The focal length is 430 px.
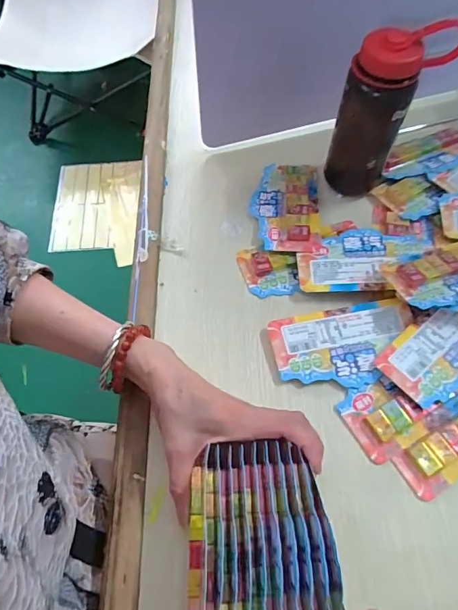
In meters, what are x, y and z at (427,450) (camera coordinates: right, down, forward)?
(0.170, 0.125, 0.361)

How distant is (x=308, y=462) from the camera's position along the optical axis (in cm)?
30.8

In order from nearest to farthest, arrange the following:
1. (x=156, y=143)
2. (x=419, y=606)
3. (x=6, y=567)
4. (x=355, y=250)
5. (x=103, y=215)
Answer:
(x=6, y=567)
(x=419, y=606)
(x=355, y=250)
(x=156, y=143)
(x=103, y=215)

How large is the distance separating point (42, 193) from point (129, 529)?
1350 millimetres

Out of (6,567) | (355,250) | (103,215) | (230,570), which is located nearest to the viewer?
(6,567)

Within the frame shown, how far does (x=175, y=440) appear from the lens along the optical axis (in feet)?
1.075

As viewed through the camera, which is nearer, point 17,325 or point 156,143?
point 17,325

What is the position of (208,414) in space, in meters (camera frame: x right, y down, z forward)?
(-0.016, 0.085, 0.332)

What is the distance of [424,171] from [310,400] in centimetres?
31.8

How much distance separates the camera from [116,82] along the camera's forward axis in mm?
1274

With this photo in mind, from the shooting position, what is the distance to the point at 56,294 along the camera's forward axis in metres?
0.363

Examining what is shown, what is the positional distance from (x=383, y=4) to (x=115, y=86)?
41.80 inches

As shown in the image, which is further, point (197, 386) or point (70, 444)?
point (70, 444)

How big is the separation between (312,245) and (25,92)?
61.20 inches

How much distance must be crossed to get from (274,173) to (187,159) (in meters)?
0.118

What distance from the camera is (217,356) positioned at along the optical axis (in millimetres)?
413

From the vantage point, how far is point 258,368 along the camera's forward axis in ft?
1.336

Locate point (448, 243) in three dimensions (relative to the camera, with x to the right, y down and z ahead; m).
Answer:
(0.237, -0.066, 0.455)

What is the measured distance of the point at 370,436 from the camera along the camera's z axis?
0.375 metres

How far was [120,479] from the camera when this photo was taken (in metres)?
0.353

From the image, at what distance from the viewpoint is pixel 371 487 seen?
365 mm

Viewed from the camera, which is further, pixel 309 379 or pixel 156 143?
pixel 156 143

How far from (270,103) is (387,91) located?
0.973 ft
